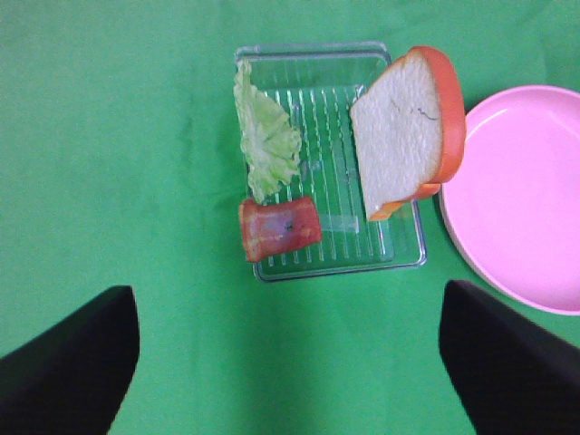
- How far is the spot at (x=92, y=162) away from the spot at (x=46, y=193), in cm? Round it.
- The distance is about 4 cm.
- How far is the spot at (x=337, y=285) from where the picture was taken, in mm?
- 379 mm from the camera.
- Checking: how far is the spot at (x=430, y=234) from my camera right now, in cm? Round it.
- It's 40 cm away.
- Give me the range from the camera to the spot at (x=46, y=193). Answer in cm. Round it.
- Estimated at 36 cm.
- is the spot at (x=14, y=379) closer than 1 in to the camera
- no
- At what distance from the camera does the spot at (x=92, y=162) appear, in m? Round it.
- I'd say 0.38 m.
